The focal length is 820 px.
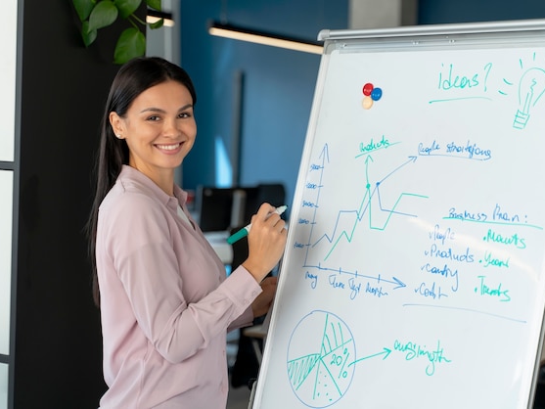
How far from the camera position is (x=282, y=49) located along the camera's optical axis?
8211 millimetres

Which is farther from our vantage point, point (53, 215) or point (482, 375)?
point (53, 215)

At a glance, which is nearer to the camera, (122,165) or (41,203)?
(122,165)

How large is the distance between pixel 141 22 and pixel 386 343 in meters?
1.45

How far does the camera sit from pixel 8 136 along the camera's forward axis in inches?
94.7

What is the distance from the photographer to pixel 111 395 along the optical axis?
190cm

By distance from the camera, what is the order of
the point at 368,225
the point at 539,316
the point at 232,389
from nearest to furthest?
the point at 539,316 < the point at 368,225 < the point at 232,389

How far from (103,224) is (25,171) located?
71 centimetres

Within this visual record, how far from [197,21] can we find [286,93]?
1.49m

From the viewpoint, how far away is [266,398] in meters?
2.01

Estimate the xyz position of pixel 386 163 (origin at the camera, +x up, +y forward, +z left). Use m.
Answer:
(0.09, 1.92, -0.26)

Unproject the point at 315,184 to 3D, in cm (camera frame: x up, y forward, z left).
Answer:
(5, 204, -11)

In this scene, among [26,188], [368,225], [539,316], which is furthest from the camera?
[26,188]

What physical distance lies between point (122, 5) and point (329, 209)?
1.05 meters

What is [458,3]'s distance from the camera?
7224mm

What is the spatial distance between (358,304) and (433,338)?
8.1 inches

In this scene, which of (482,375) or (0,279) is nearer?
(482,375)

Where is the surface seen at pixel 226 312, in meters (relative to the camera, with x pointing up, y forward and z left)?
(-0.23, 1.76, 0.10)

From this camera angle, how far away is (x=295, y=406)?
1959mm

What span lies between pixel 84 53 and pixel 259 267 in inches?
44.3

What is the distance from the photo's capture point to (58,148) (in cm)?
252

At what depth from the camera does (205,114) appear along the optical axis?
8.88 metres

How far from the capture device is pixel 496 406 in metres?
1.65
